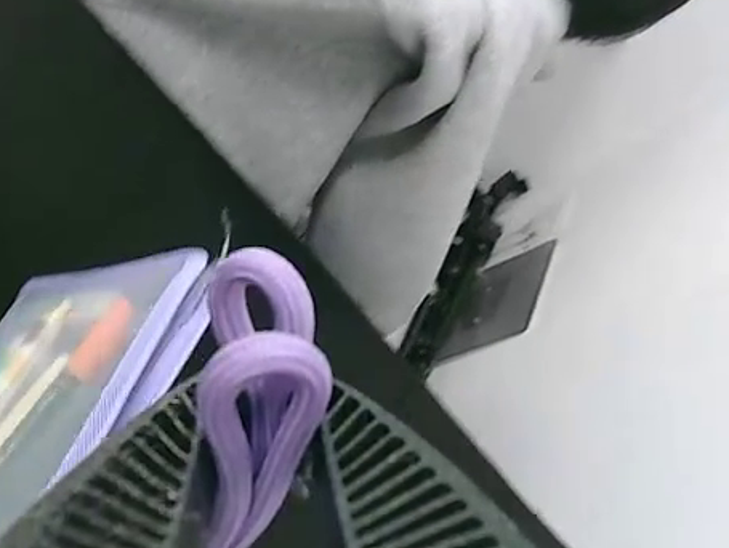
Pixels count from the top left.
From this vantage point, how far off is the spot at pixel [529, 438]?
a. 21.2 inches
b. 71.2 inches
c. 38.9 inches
c
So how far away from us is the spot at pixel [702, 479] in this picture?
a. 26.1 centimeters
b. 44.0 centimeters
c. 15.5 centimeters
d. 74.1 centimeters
d
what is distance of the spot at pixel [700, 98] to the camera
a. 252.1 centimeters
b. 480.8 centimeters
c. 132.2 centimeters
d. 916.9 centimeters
c
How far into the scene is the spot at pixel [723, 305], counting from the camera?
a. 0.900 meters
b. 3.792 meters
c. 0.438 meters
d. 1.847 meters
a
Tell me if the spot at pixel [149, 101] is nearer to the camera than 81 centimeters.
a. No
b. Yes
b
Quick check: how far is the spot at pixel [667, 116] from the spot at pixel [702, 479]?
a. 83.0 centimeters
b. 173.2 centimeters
a
